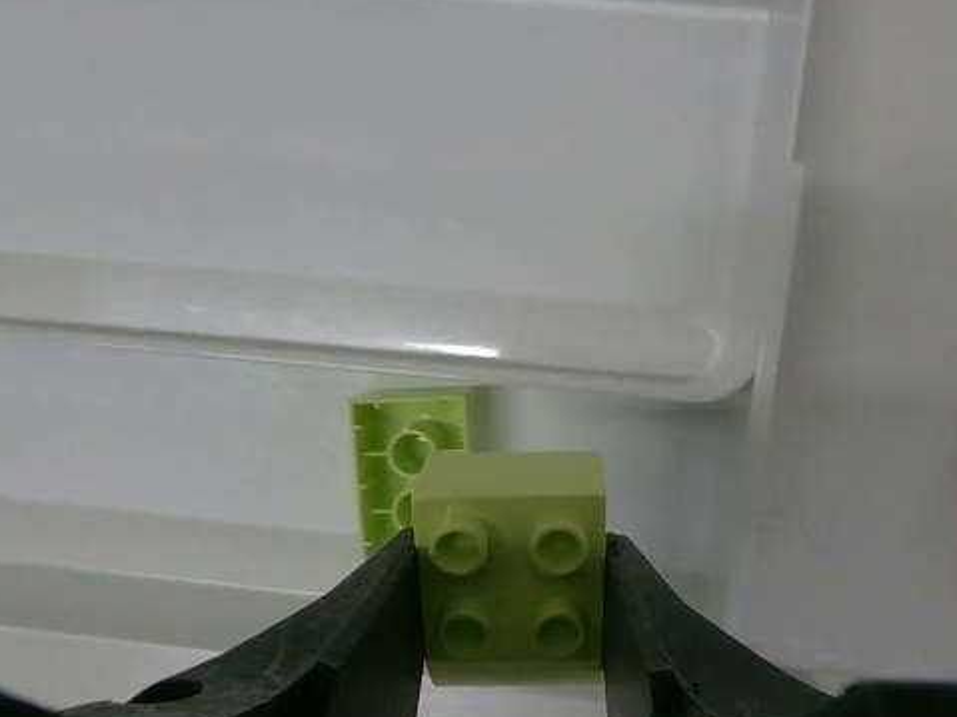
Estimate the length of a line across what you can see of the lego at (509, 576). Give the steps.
Real span ≈ 4.0 cm
Edge pixels: (509, 454), (509, 682)
Apparent span = 682 − 454 = 228 px
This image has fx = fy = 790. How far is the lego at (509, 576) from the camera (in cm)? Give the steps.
Depth = focal length × real span ÷ apparent span = 790 × 4.0 ÷ 228 = 13.9 cm
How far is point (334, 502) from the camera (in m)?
0.234
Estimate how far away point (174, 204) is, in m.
0.219
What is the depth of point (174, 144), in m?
0.217
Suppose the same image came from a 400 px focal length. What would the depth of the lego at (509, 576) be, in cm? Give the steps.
Depth = focal length × real span ÷ apparent span = 400 × 4.0 ÷ 228 = 7.0 cm
